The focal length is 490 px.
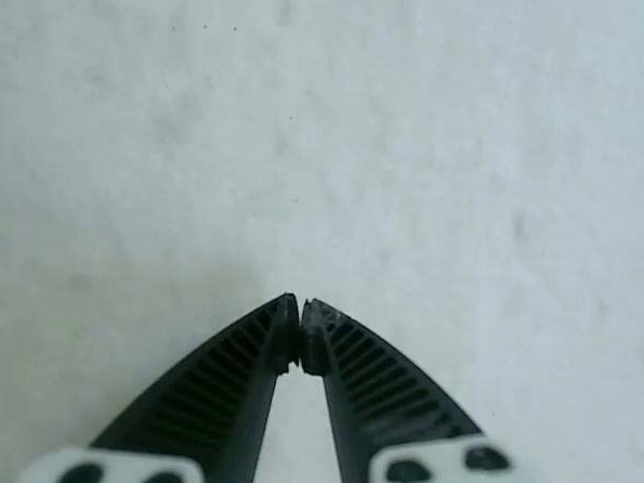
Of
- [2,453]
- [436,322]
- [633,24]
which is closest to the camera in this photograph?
[2,453]

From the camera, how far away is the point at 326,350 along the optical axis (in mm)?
111

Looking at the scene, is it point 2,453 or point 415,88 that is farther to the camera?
point 415,88

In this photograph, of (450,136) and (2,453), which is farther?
(450,136)

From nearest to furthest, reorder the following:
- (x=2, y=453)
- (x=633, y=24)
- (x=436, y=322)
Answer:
(x=2, y=453), (x=436, y=322), (x=633, y=24)

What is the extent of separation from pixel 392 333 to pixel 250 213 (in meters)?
0.07

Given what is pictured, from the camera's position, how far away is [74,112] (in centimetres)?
16.5

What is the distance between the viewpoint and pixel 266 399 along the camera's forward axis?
0.354 ft

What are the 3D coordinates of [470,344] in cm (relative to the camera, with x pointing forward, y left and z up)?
(18.7, -5.7, -4.0)

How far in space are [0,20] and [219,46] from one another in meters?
0.07

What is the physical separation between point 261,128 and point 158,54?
43mm

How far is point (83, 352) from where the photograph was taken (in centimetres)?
15.3

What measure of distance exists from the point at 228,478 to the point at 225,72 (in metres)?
0.14

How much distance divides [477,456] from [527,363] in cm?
12.8

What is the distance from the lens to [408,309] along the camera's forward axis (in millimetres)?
183

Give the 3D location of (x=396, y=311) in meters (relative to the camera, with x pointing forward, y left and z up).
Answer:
(0.182, -0.028, -0.026)

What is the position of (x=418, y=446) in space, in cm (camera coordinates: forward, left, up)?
(8.0, -1.6, -3.4)

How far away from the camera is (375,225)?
186 mm

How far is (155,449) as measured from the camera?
8.3 centimetres

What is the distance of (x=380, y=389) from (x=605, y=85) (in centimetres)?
21.0

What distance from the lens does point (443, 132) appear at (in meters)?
0.20

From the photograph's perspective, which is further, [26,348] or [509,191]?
[509,191]

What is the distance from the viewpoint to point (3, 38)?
0.535 ft
